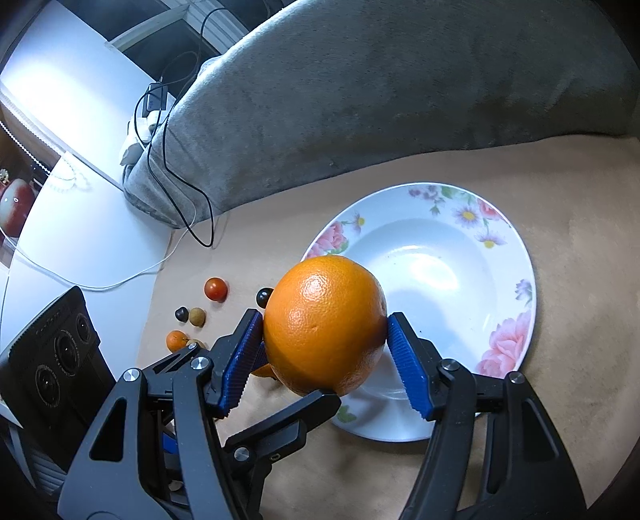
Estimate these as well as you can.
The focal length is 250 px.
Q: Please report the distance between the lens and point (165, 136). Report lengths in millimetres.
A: approx. 250 mm
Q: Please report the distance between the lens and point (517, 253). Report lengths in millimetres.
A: approx. 108 mm
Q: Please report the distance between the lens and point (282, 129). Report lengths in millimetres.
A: approx. 232 mm
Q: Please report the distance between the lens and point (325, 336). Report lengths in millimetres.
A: approx. 93 mm
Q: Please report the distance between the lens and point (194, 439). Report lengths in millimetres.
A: approx. 40 mm
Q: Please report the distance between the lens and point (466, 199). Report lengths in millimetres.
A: approx. 144 mm
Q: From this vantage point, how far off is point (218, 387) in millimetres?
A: approx. 64 mm
